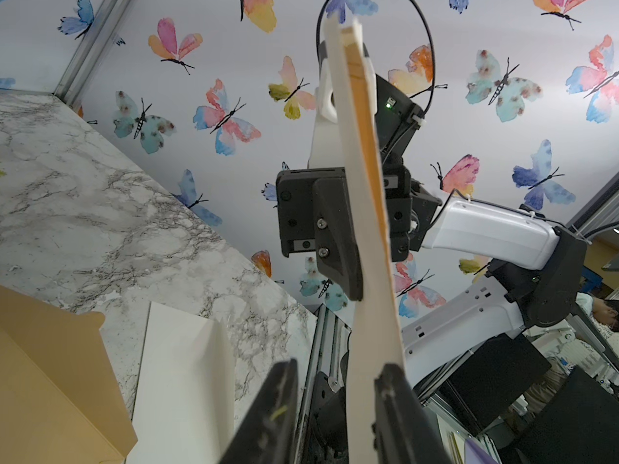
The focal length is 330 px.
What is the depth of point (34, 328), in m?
0.324
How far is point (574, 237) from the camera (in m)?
0.394
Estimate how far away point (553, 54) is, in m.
0.657
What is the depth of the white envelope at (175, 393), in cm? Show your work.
True size ≈ 12.4 cm
Opposite edges: (137, 388), (233, 403)
Size in pixels = √((233 − 137)² + (403 − 388)²) = 97 px
Distance = focal length × true size ÷ size in pixels = 330 × 12.4 ÷ 97 = 42.2 cm
